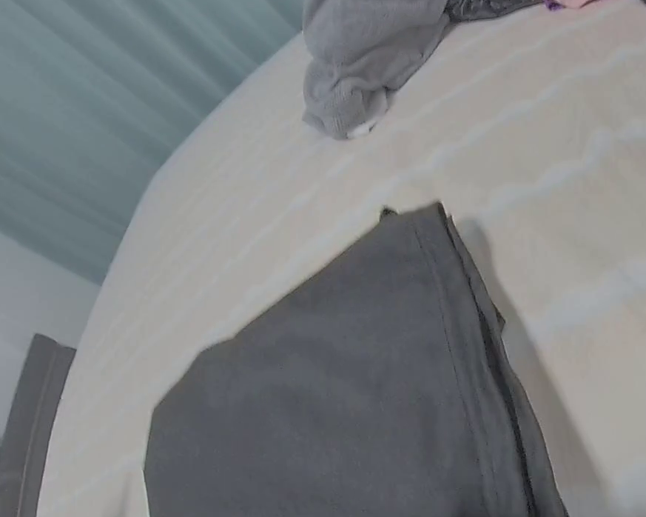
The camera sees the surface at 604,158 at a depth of six inches.
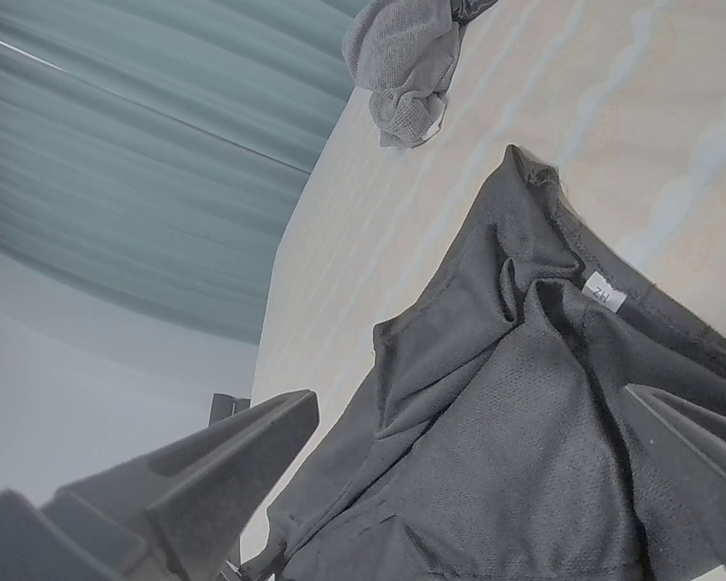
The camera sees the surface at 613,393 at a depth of four inches.
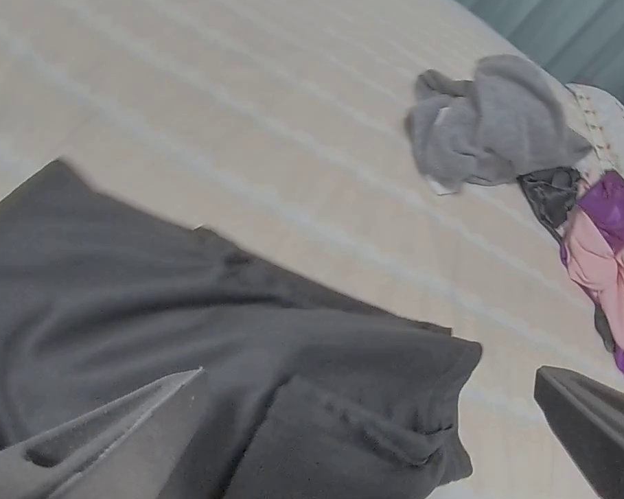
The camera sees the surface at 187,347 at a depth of seven inches.
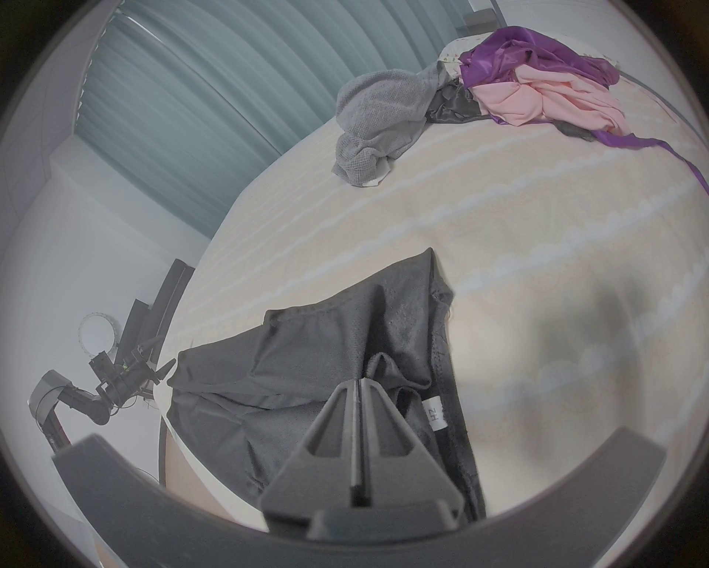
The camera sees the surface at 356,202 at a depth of ten inches.
